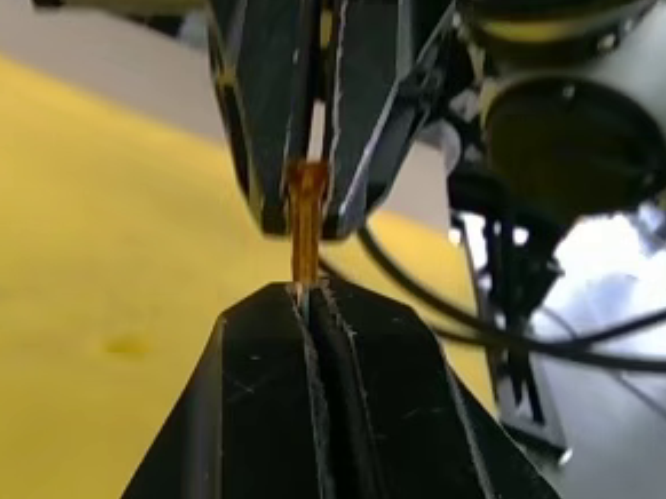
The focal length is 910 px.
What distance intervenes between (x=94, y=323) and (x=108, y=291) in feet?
0.08

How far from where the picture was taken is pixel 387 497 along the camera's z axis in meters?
0.06

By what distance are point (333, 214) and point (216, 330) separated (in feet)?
0.12

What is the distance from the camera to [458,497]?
64 millimetres

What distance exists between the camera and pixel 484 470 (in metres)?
0.07

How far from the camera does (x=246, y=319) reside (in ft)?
0.26

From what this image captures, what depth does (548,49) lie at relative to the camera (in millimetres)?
299

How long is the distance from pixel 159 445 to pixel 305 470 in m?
0.01

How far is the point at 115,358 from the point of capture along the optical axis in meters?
0.33

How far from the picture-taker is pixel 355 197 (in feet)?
0.34

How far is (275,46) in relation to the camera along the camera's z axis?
11.6 centimetres

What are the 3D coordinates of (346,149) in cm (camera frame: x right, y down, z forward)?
(0.1, -1.2, 10.5)

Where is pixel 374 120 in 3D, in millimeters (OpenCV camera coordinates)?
(4, -15, 107)

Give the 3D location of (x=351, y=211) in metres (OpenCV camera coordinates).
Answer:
(0.002, -0.005, 0.113)

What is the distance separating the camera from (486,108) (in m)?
0.33

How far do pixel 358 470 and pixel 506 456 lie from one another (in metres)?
0.01
